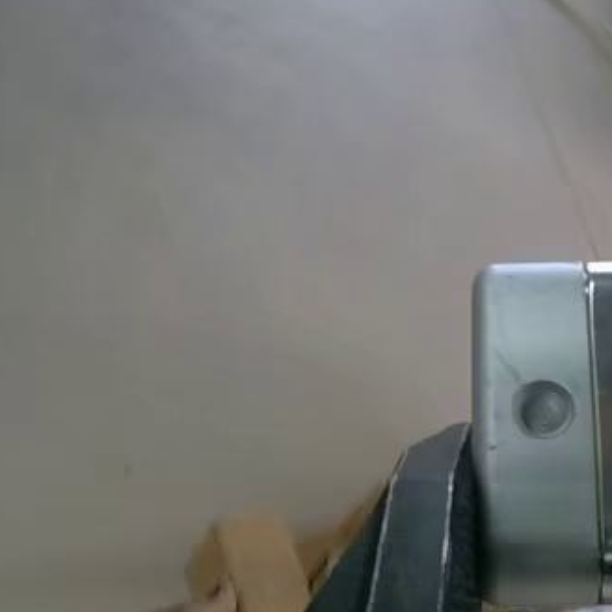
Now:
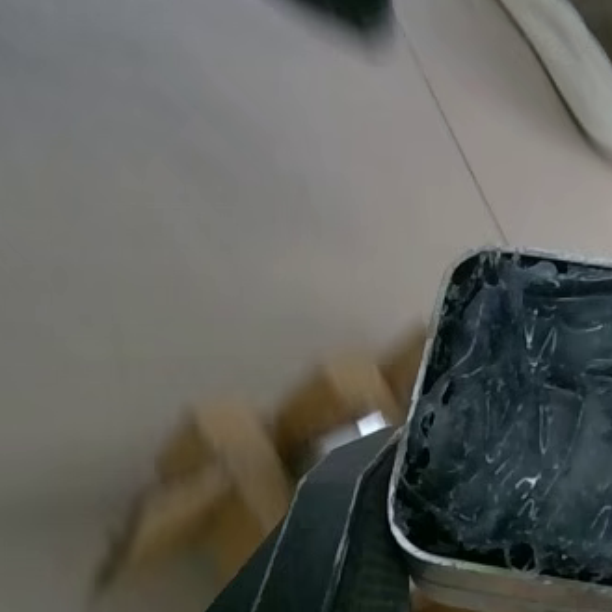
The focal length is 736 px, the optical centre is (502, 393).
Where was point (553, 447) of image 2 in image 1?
out of view
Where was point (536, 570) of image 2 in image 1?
moved
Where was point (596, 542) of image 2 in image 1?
moved
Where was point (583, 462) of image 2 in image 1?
out of view
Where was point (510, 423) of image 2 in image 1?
out of view
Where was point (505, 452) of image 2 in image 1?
moved
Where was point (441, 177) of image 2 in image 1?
hidden
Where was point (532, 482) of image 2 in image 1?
out of view
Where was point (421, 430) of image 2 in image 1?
moved
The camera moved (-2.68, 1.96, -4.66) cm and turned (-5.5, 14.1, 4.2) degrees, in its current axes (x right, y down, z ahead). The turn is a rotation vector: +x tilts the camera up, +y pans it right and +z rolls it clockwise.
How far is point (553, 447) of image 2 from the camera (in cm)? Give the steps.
Same point in image 1: out of view, so can't triangulate
Depth by eye ≈ 8.3 cm
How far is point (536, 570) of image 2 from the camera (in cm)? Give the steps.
Same point in image 1: it moved, so can't triangulate
Depth by eye ≈ 7.7 cm
